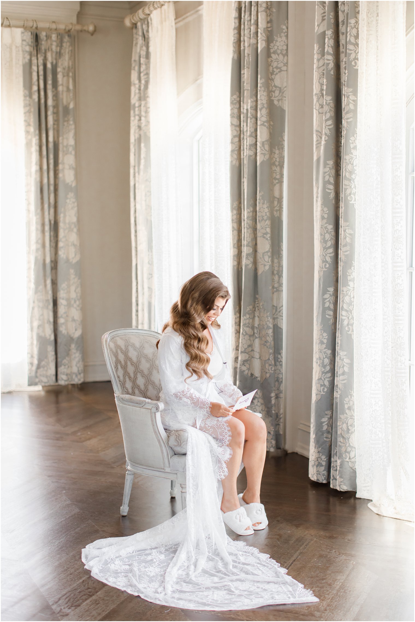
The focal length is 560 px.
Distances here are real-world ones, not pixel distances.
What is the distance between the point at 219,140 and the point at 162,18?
1448 mm

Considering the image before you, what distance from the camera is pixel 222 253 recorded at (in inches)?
164

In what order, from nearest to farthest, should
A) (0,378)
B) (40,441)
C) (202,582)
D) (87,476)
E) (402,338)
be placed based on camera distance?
(202,582)
(402,338)
(87,476)
(40,441)
(0,378)

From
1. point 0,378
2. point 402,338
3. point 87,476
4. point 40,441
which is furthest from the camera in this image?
point 0,378

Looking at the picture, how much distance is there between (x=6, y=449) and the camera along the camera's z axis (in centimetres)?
384

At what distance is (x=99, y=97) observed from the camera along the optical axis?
5754 millimetres

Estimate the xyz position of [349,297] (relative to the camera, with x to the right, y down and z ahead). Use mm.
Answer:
(755, -73, 2975)

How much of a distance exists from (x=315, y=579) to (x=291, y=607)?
0.21 m

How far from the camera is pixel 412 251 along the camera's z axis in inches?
116

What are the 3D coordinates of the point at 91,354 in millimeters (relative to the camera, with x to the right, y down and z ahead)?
(-1239, 459, 5945)

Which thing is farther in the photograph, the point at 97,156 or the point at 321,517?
the point at 97,156

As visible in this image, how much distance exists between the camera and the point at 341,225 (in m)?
2.98

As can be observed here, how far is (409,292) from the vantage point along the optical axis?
300 cm

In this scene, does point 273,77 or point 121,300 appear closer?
point 273,77

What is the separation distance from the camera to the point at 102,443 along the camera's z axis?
3953mm

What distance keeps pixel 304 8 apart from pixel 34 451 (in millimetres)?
3369

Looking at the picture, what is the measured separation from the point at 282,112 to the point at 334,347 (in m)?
1.59

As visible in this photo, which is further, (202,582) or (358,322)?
(358,322)

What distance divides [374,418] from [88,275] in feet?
12.5

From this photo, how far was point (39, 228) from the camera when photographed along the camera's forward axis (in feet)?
18.1

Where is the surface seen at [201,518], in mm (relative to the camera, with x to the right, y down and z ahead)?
(-25, 885, 2389)

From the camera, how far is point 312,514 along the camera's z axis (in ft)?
9.16

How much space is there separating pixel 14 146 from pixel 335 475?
4314 millimetres
